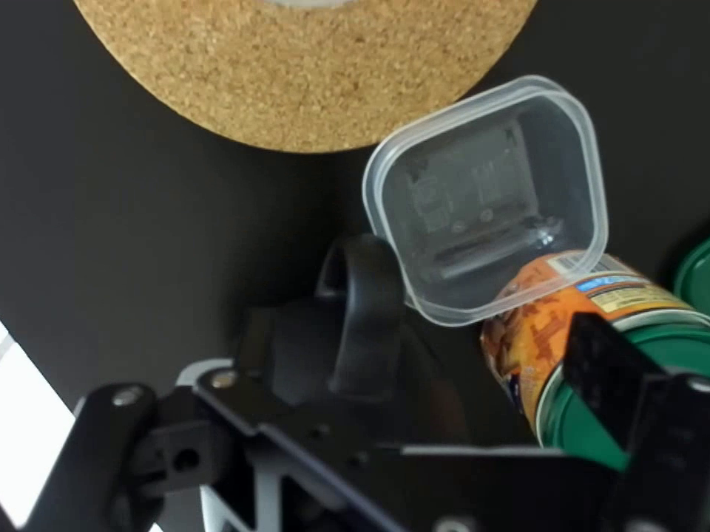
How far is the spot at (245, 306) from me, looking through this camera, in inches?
9.9
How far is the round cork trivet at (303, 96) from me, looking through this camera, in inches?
8.1
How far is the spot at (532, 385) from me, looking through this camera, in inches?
9.0
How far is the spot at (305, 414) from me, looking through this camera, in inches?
3.8
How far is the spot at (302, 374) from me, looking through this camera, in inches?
6.8
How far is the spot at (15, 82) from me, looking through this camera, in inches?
7.7
